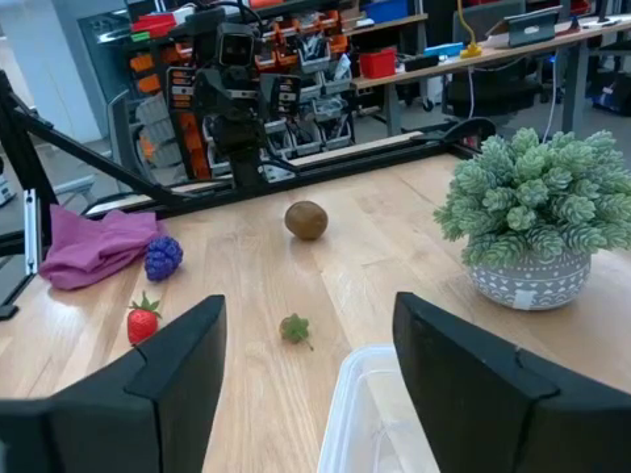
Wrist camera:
Prompt: With x set to the kiwi's center column, would img[:, :x] contain the strawberry near [143, 315]'s center?
Response: Yes

Prompt: If a scanner bar swept this photo starting at its right side, which would it pass over later, the kiwi or the strawberry near [143, 315]?
Response: The strawberry

